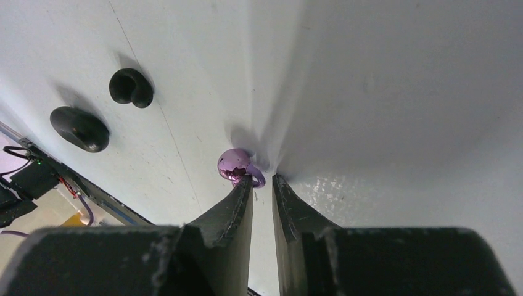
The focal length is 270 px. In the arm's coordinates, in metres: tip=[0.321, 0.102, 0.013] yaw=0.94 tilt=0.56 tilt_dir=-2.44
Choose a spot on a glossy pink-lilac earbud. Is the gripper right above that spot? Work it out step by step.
Glossy pink-lilac earbud: pixel (235, 166)
Where the gripper would land: (267, 174)
Offset right in the picture ≈ -0.015 m
Offset up in the picture ≈ 0.007 m
Picture right, in the arm's axes = (cos(yaw), sin(yaw)) = (cos(0.94), sin(0.94)) = (0.590, 0.808)
Picture up, in the arm's axes = (-sin(yaw), cos(yaw)) = (-0.808, 0.590)
Move = offset right × picture right + offset up × picture up = -0.015 × (0.590, 0.808) + 0.007 × (-0.808, 0.590) = (-0.015, -0.008) m
Target = tip + move = (0.321, 0.102) + (-0.015, -0.008) = (0.306, 0.094) m
Length of the move = √((-0.015)² + (-0.008)²) = 0.017 m
Lined up (within 0.02 m)? 0.017 < 0.02, so yes
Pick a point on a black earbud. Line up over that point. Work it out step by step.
Black earbud: pixel (129, 86)
Where the gripper would land: (267, 174)
Offset right in the picture ≈ -0.089 m
Offset up in the picture ≈ 0.035 m
Picture right, in the arm's axes = (cos(yaw), sin(yaw)) = (cos(0.94), sin(0.94)) = (0.590, 0.808)
Picture up, in the arm's axes = (-sin(yaw), cos(yaw)) = (-0.808, 0.590)
Move = offset right × picture right + offset up × picture up = -0.089 × (0.590, 0.808) + 0.035 × (-0.808, 0.590) = (-0.081, -0.051) m
Target = tip + move = (0.321, 0.102) + (-0.081, -0.051) = (0.240, 0.051) m
Length of the move = √((-0.081)² + (-0.051)²) = 0.096 m
Lined up to begin with (within 0.02 m)? 0.096 ≥ 0.02, so no
